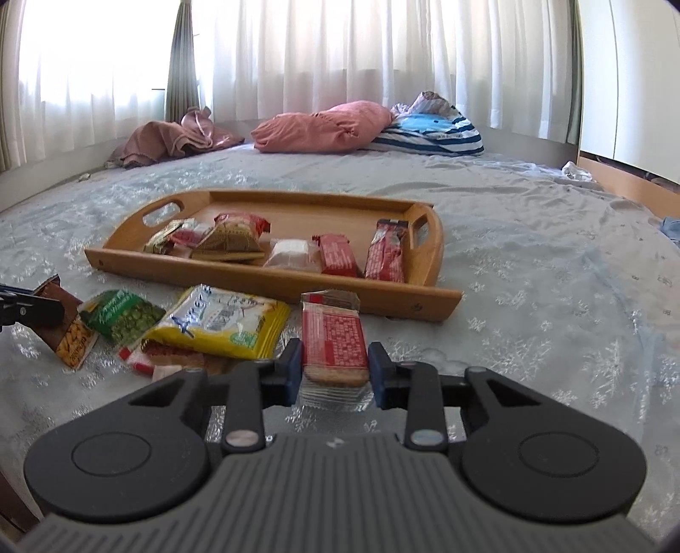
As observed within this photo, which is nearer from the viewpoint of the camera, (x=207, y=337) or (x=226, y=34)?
(x=207, y=337)

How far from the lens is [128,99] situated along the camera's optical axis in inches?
49.27

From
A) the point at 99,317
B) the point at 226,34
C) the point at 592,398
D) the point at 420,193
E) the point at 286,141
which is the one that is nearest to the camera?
the point at 592,398

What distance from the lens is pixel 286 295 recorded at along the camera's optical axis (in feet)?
0.794

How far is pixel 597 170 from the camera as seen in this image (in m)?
1.008

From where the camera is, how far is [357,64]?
1.467 metres

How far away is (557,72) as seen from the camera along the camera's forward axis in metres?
1.162

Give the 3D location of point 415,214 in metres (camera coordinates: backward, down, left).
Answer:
(-0.393, -0.074, -0.101)

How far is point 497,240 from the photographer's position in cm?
36.6

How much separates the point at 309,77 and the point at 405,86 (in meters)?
0.534

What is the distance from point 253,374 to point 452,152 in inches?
52.81

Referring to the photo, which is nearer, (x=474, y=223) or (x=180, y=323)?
(x=180, y=323)

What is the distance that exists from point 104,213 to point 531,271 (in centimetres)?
66.6

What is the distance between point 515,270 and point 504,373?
16.2 cm

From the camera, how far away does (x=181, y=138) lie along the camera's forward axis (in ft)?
3.900

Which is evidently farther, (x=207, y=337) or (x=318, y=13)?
(x=318, y=13)

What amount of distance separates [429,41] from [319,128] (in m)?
0.906

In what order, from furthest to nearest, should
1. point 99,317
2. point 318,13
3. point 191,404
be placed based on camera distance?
point 318,13
point 99,317
point 191,404

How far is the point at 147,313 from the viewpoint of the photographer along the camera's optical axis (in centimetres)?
19.7

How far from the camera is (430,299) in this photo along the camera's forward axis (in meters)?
0.220

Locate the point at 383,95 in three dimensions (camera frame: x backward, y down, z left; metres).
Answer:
(-1.514, -0.949, -0.253)

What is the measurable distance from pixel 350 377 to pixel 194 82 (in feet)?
6.767

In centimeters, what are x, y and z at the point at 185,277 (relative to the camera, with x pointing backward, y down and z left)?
(-25.6, 0.5, 13.2)
